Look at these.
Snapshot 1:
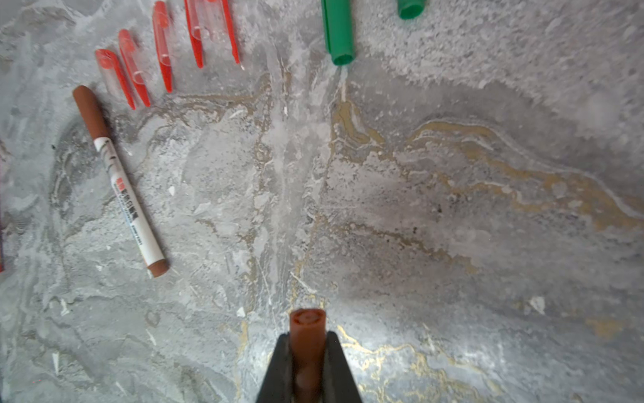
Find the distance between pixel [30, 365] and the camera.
Its depth is about 22.3 cm.
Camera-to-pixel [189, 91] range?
15.7 cm or so.
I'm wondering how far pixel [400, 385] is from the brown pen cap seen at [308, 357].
Close to 7.3 cm.
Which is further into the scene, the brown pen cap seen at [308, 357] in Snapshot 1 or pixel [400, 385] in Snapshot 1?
The more distant is pixel [400, 385] in Snapshot 1.
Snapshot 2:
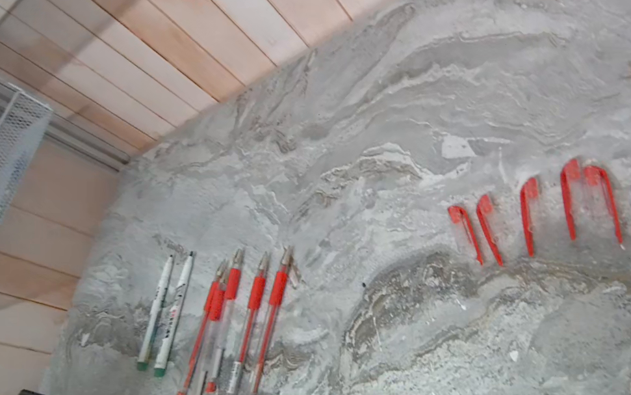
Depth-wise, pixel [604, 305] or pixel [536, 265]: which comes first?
That would be pixel [604, 305].
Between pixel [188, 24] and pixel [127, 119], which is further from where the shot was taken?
Pixel [127, 119] is the more distant one.
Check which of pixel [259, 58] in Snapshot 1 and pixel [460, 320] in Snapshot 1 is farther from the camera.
Pixel [259, 58] in Snapshot 1 sits farther back.
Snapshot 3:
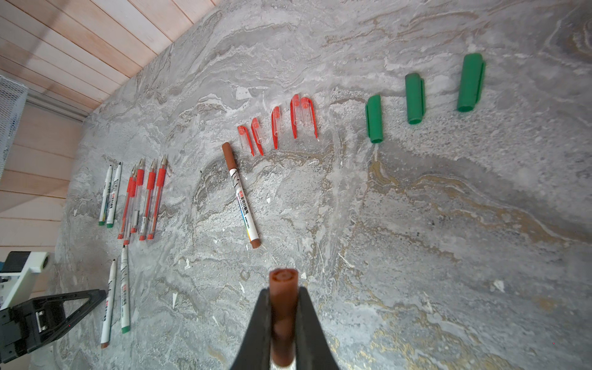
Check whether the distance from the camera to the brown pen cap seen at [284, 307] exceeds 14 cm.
no
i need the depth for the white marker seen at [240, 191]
I'd say 25.6 cm.
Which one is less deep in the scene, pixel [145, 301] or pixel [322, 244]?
Pretty sure it's pixel [322, 244].
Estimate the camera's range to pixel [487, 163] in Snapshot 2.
I'd say 31.0 cm.
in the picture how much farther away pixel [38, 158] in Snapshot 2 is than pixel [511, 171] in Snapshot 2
Around 57.5 cm deeper.
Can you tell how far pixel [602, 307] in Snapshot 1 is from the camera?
Approximately 10.4 cm.
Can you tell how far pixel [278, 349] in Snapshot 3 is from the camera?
The camera is 6.2 cm from pixel [278, 349] in Snapshot 3.
